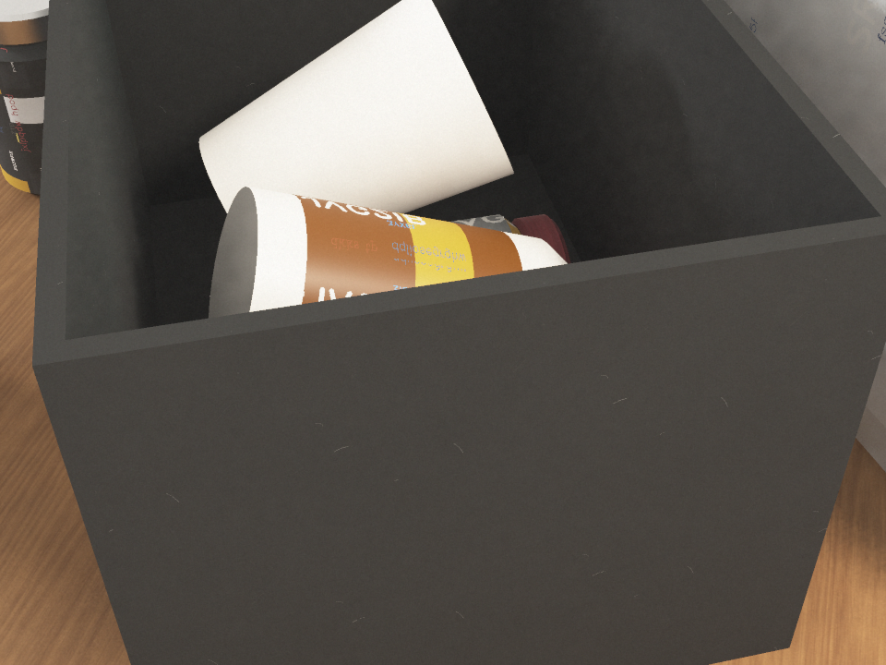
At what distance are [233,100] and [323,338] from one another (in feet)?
1.030

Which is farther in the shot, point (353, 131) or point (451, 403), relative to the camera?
point (353, 131)

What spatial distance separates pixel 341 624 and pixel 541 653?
2.66 inches

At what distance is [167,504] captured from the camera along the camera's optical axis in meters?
0.284

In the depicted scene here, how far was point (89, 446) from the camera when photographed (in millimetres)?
266

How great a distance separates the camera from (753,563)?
355 mm

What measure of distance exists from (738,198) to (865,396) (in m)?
0.076

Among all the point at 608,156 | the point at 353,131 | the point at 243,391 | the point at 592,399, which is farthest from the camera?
the point at 608,156

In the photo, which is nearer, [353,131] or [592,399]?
[592,399]

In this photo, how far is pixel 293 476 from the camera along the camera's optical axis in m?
0.287

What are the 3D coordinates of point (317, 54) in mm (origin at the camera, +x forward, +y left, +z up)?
(541, 57, 125)

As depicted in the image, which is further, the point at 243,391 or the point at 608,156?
the point at 608,156

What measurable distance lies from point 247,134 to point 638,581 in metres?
0.198

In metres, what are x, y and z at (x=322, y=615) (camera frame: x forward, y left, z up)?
(0.325, 0.033, -0.076)

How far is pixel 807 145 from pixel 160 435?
0.179 m

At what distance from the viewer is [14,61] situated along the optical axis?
52.9 cm

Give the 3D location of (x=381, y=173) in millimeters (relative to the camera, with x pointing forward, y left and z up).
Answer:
(409, 21, 54)

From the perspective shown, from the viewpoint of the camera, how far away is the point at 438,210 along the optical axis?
56.8 centimetres

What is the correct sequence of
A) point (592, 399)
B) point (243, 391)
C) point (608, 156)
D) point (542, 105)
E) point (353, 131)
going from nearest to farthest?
point (243, 391)
point (592, 399)
point (353, 131)
point (608, 156)
point (542, 105)

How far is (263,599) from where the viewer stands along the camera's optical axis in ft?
1.034

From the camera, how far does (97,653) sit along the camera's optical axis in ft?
1.292

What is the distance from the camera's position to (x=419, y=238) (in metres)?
0.379

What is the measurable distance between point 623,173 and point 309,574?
220 mm
